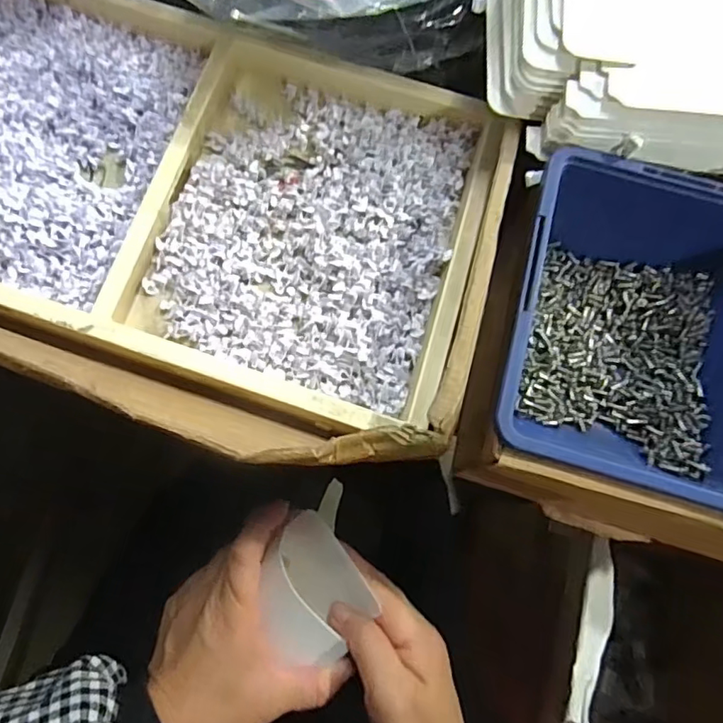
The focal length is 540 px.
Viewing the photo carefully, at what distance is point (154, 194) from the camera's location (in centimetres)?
25.8

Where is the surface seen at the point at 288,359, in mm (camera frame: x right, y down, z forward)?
(-39, -2, 265)

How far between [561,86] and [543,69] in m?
0.01

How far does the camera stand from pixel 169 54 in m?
0.30

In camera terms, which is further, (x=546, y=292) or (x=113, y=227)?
(x=546, y=292)

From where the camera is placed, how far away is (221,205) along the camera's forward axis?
27.8 centimetres

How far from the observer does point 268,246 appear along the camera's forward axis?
278 mm

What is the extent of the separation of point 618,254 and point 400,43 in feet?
0.52

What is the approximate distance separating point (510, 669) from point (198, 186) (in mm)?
759

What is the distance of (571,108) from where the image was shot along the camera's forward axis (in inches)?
9.84

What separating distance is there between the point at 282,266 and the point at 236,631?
20.1cm

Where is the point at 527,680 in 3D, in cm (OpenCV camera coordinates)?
(20.0, 40.6, 74.7)

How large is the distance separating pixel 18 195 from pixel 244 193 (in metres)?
0.11

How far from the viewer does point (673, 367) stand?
0.29m

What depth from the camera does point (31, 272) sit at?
0.24 m

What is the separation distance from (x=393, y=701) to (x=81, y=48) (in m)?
0.39

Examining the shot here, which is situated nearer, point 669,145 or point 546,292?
point 669,145

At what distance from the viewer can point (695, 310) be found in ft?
0.98

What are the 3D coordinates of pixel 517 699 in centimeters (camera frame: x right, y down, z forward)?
(18.6, 42.7, 73.9)

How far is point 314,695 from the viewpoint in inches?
11.88

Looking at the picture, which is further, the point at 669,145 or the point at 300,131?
the point at 300,131
